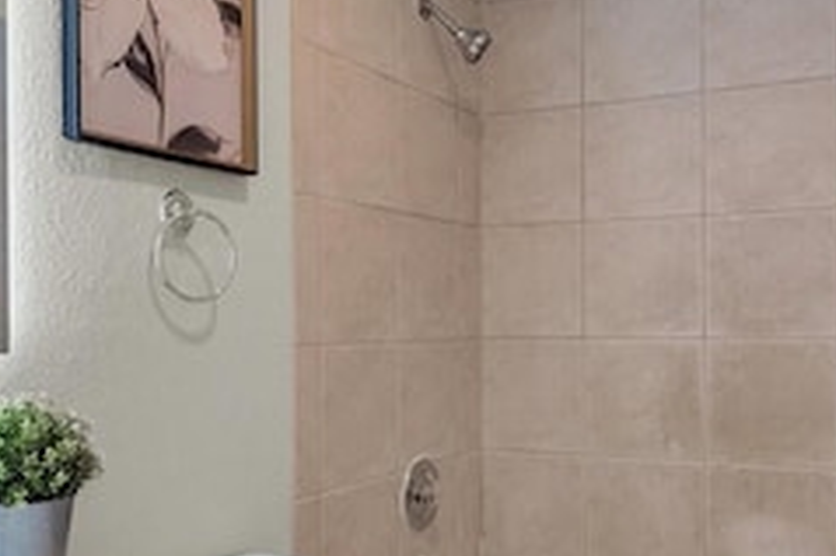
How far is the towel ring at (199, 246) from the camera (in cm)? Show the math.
Edge pixels: (183, 188), (183, 304)
Physical size ≈ 19.4 cm
Apparent size = 304 - 188 = 116 px
Focal length ≈ 1040 px
Depth = focal length · physical size / apparent size = 1040 · 19.4 / 116 = 173.9 cm
